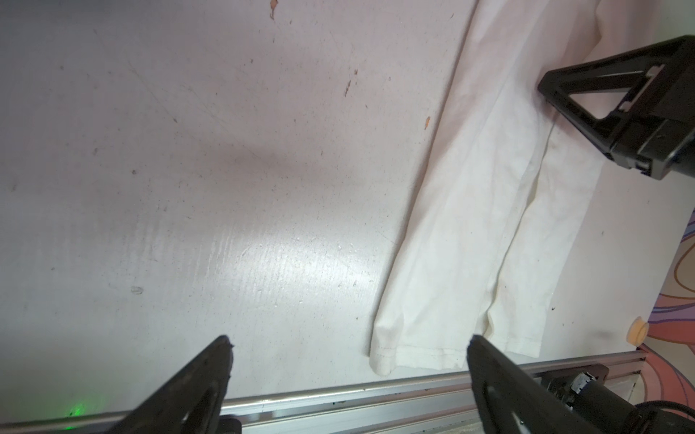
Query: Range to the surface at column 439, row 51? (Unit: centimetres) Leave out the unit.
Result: 17.9
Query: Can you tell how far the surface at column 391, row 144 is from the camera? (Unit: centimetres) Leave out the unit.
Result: 17.9
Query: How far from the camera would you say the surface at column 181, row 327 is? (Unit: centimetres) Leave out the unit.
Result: 14.8
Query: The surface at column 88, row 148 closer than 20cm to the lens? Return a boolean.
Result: True
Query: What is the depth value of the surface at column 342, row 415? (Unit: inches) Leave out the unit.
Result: 8.4
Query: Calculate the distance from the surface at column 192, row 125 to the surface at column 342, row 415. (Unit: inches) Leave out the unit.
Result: 9.4
